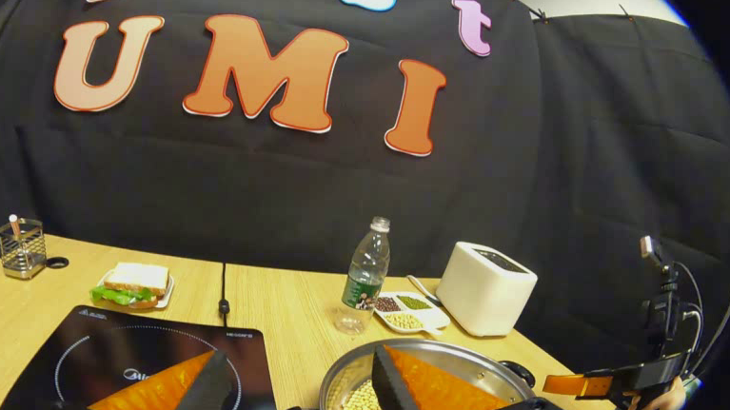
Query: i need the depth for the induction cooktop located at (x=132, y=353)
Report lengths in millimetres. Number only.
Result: 220
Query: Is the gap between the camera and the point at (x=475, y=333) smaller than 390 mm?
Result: no
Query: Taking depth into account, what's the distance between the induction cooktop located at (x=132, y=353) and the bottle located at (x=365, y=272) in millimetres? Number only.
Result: 349
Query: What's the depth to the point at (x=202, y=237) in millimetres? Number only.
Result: 671
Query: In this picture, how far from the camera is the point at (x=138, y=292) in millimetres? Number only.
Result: 355
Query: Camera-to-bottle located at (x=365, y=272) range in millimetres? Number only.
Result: 459
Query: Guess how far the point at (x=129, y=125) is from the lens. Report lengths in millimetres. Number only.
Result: 537
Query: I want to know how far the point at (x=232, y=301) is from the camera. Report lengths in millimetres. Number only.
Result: 480
